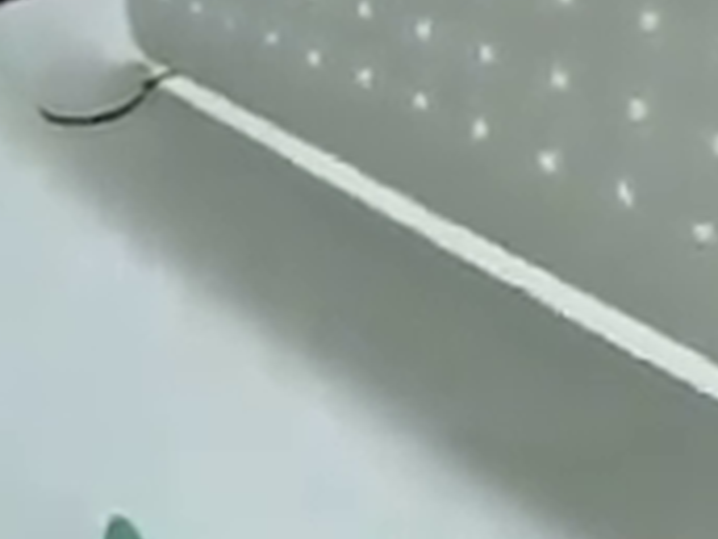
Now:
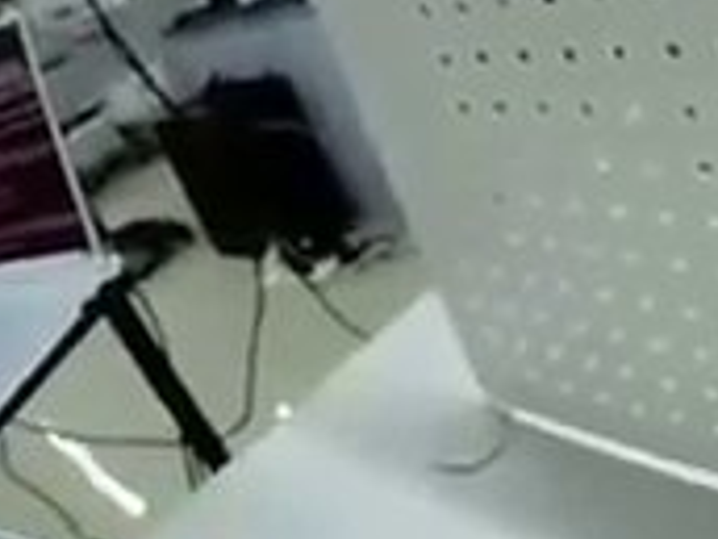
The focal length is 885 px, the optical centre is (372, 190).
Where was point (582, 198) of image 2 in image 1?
out of view
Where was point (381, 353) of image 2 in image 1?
[46, 1]
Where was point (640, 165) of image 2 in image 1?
out of view
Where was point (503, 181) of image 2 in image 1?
out of view
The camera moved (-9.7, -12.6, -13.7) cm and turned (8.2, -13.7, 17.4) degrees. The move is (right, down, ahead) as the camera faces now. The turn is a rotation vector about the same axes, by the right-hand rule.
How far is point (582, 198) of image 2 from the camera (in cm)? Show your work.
Match in image 1: out of view, so can't triangulate
Estimated depth ≈ 40.3 cm
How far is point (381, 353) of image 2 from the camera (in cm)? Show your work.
Match in image 1: (46, 1)
Lens distortion: too large to triangulate
Estimated depth ≈ 70.2 cm
